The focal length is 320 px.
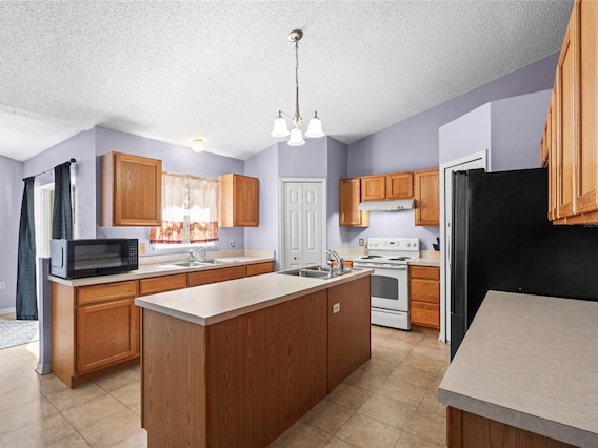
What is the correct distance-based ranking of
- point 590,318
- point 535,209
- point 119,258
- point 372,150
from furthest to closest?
point 372,150
point 119,258
point 535,209
point 590,318

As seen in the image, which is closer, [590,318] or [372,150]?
[590,318]

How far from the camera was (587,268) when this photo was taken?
194 centimetres

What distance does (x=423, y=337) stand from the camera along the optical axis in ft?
13.1

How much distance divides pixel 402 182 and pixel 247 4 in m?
3.12

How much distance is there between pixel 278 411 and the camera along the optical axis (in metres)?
2.04

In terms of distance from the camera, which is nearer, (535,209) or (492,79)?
(535,209)

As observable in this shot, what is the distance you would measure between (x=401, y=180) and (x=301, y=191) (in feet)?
4.75

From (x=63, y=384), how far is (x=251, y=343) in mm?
2053

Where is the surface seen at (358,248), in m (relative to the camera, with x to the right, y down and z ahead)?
(0.93, 0.39, 5.17)

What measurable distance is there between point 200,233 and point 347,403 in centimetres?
304

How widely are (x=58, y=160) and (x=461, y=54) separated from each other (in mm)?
4864

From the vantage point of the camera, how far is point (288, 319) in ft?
7.05

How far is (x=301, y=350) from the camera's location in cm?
226

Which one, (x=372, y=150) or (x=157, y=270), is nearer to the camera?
(x=157, y=270)

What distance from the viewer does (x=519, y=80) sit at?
3.78 meters

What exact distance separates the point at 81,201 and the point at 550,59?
5369 millimetres

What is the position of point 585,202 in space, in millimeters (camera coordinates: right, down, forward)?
(855, -64, 1013)

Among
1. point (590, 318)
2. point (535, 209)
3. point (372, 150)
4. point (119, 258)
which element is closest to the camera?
point (590, 318)

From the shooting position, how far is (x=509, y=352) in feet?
3.64

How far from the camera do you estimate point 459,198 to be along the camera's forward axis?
2445mm

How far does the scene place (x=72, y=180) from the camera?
374 centimetres

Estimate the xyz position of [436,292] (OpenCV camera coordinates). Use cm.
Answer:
(165, 84, 402)
